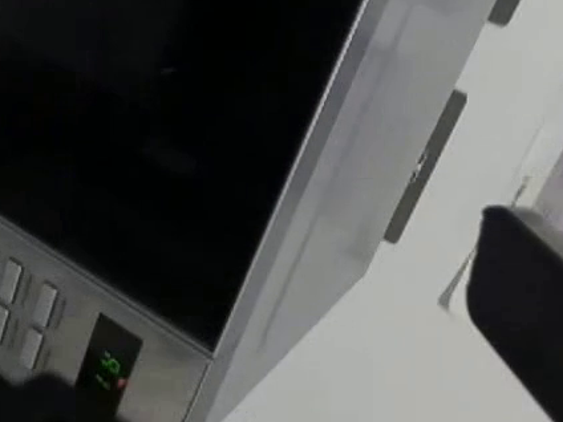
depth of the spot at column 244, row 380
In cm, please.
~45.8 cm.
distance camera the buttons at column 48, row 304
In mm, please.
~426 mm.
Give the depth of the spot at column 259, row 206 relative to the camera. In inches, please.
~14.5 in.
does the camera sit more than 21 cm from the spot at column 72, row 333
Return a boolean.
True
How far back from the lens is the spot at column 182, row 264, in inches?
~15.4 in.
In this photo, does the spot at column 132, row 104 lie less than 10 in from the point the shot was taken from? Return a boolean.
False
